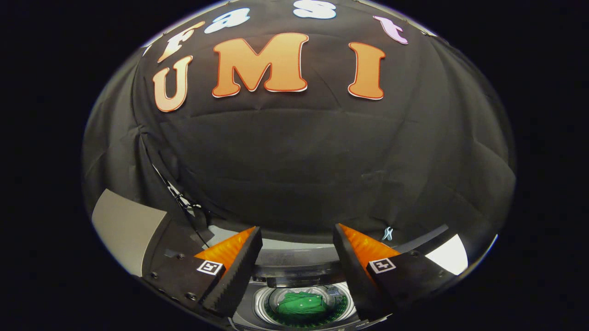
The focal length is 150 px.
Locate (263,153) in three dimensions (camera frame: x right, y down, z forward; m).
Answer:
(-0.150, -0.071, 0.619)

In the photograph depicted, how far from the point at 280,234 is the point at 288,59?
1.215 meters

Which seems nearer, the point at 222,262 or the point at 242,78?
the point at 222,262

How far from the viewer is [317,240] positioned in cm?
100.5

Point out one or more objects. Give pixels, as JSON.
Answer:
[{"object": "washing machine", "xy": [264, 300]}, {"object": "pale grey panel", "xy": [126, 229]}, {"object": "thin cable", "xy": [181, 202]}, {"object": "green garment", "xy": [301, 305]}]

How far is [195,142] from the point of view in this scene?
57.5 centimetres

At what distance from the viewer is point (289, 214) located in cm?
83.9

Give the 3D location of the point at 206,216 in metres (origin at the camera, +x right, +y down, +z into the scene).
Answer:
(-0.780, 0.470, 1.008)

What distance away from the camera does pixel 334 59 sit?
405 mm

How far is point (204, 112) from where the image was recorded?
49.5cm

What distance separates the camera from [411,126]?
547 mm

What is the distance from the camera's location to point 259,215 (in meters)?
0.874

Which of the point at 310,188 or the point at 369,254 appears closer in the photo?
the point at 369,254

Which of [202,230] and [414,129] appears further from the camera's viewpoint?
[202,230]

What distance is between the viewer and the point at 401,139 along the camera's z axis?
592mm

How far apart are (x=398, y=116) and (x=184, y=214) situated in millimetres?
1411

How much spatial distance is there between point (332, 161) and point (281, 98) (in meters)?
0.374

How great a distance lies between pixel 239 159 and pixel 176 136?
39.9 cm
